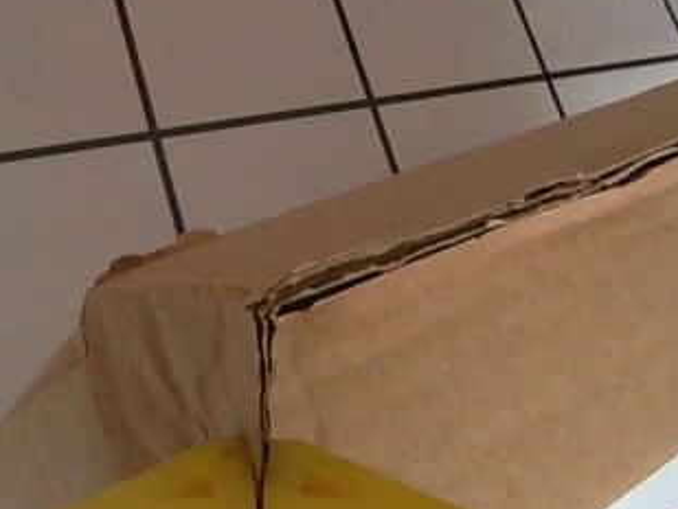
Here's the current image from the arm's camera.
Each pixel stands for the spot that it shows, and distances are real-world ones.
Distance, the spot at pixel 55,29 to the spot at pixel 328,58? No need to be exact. 12 centimeters
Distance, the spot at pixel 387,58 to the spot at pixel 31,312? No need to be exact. 19 centimeters
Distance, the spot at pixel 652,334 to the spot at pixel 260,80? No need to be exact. 21 centimeters
